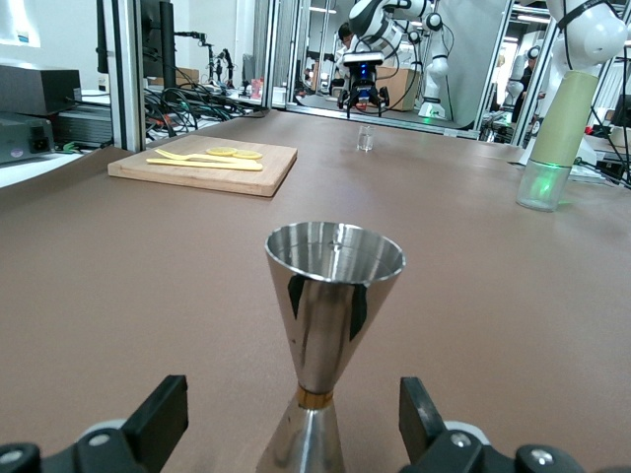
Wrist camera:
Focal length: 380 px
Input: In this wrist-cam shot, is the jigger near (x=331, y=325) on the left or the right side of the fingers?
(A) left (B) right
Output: (B) right
